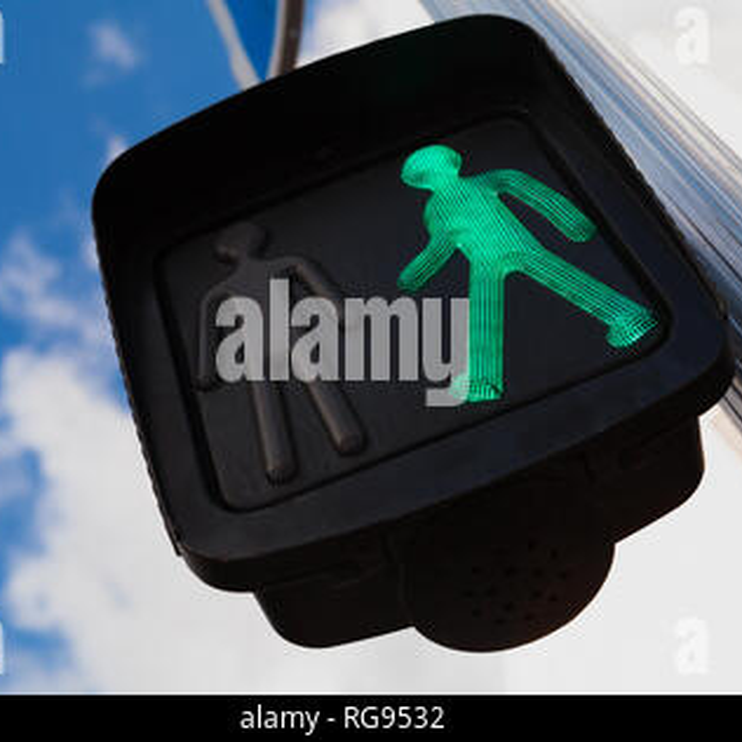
1. Estimate the real-world distance between point x=170, y=250 and the black traffic light housing seen at x=376, y=449. A rough figure will do.
Looks like 258 millimetres.
2. Distance from camera to the black traffic light housing: does it exceed 300 millimetres?
Yes
3. What is the distance between the camera and point x=578, y=332? A rough figure will do.
Approximately 841 millimetres.
